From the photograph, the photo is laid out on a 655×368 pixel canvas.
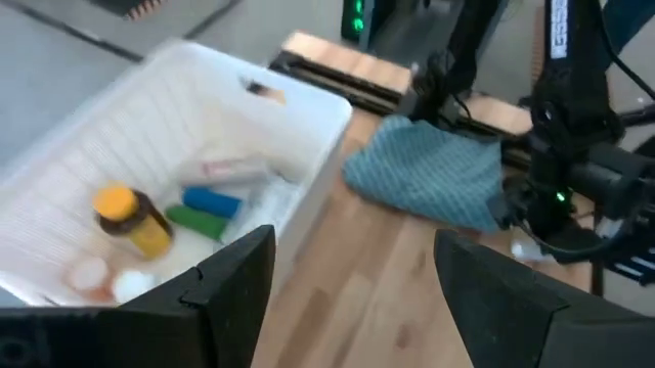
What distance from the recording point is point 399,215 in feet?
1.98

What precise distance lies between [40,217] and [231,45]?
202.9cm

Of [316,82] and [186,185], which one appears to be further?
[316,82]

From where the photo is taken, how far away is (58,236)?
17.24 inches

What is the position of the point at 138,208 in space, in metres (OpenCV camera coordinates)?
(-0.264, 0.029, 0.454)

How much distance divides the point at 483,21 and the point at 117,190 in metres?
0.59

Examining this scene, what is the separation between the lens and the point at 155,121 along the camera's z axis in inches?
20.15

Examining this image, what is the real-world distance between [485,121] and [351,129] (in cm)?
30.0

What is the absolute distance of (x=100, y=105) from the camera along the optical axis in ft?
1.39

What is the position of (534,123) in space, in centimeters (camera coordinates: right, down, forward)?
(26.6, -8.3, 42.7)

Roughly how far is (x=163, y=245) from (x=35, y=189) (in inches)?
7.15

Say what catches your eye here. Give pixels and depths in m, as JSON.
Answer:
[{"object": "white tube", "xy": [236, 166], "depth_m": 0.583}]

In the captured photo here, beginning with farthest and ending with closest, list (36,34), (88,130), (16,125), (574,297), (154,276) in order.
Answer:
(36,34), (16,125), (154,276), (88,130), (574,297)

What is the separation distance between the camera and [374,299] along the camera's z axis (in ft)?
1.70

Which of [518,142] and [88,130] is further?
[518,142]

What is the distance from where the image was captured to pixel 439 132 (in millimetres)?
653

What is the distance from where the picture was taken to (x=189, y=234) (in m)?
0.55

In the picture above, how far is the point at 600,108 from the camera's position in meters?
0.38
